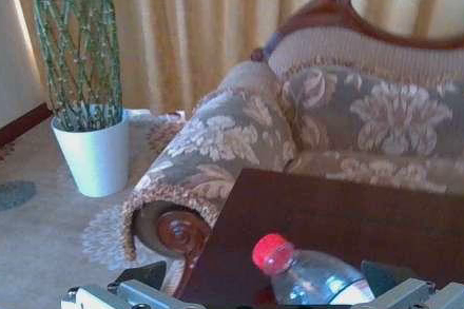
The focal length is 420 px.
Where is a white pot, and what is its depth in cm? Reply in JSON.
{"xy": [96, 154], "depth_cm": 176.4}
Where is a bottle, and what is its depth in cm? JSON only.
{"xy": [307, 277], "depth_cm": 30.1}
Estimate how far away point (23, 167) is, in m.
2.085
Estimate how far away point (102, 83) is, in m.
1.726
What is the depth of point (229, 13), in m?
2.089
